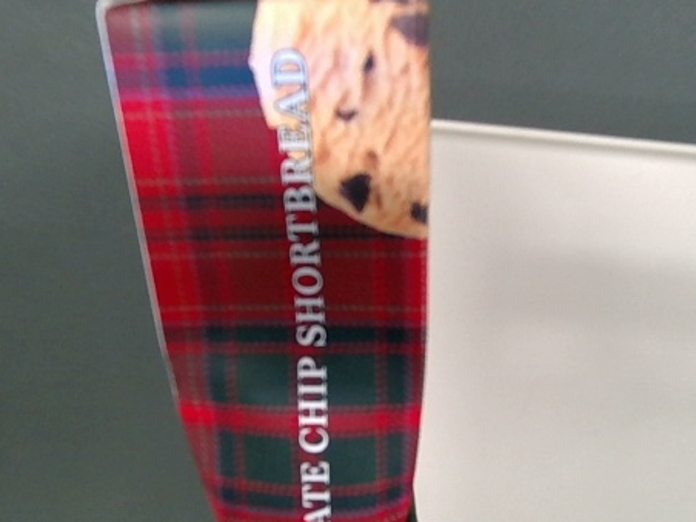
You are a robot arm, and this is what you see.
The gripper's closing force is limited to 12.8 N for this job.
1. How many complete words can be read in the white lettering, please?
Two complete words.
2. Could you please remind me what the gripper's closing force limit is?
The closing force limit is 12.8 N.
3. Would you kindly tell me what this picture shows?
It shows a close view of a red and green tartan shortbread package in front of a grey background, with a plain white object to the right.
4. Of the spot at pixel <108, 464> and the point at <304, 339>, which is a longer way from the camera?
spot at pixel <108, 464>
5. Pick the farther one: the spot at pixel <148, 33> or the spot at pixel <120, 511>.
spot at pixel <120, 511>
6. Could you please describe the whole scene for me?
A tartan package, mostly red with dark green and blue, fills much of the left and middle of the view, with white lettering that includes the words "CHIP SHORTBREAD" and a picture of a cookie with dark chips. Behind it is a plain dark grey surface, and a smooth white object or panel with a visible edge is on the right.
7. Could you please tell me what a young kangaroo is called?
A young kangaroo is called a joey.
